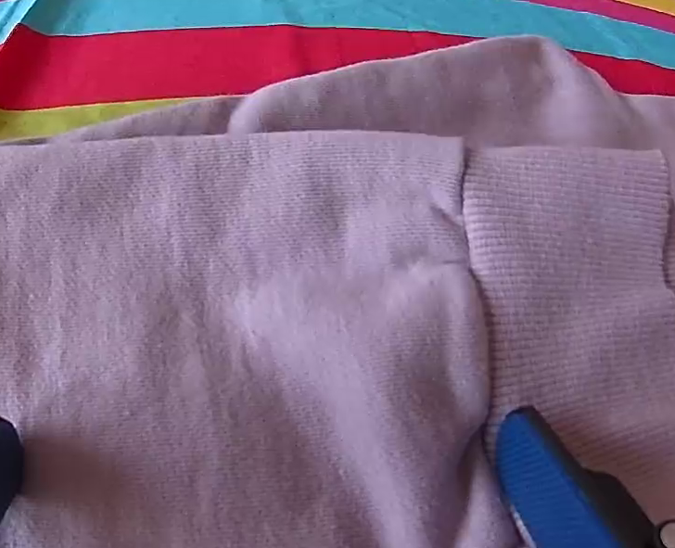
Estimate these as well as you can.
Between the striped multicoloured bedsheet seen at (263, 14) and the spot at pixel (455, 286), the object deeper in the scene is the striped multicoloured bedsheet seen at (263, 14).
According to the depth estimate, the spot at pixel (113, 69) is 8.9 inches from the camera.
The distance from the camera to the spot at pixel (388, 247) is 5.0 inches.
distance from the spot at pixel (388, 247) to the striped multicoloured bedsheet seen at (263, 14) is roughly 7.7 inches
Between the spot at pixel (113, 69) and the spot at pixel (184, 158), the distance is 4.8 inches.
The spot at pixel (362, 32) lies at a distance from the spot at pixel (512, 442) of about 8.7 inches.
